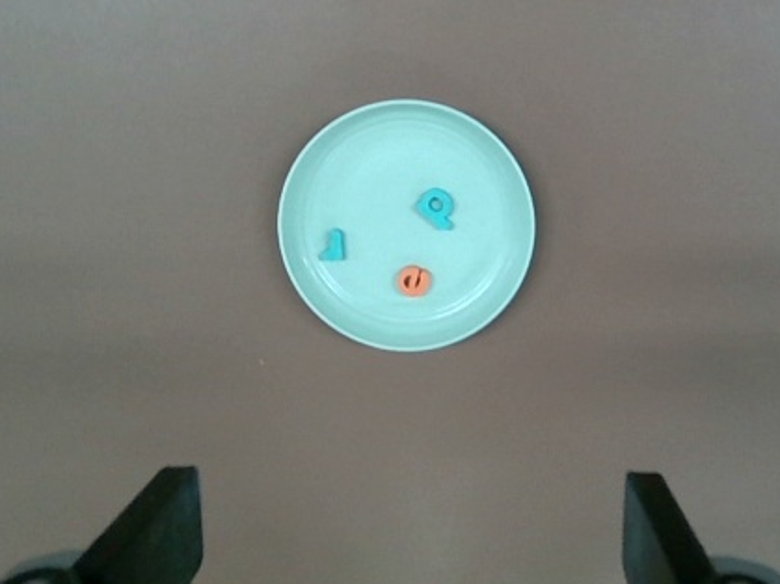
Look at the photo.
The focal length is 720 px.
The estimated width of the blue plate located at (406, 199) is 7.8 in.
